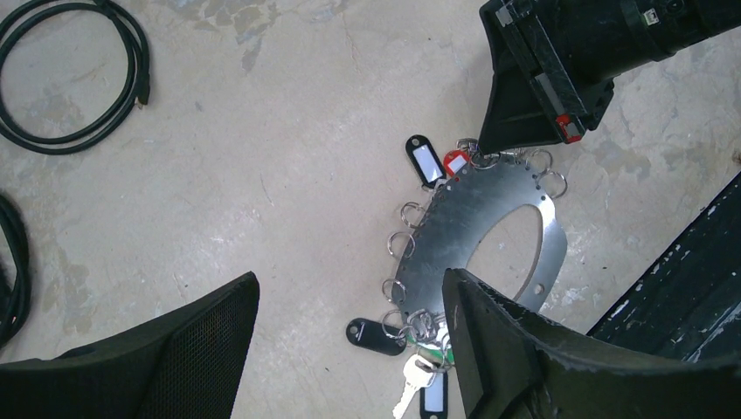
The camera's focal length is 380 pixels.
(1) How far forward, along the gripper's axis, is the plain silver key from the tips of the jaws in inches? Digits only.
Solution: 1.0
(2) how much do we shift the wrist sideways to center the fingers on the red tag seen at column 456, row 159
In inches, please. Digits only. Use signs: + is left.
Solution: -3.0
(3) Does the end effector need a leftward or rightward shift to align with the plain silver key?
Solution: right
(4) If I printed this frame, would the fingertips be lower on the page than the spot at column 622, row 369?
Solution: no
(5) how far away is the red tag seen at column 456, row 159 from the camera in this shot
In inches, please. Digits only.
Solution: 12.6
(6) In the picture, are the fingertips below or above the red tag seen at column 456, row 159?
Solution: below
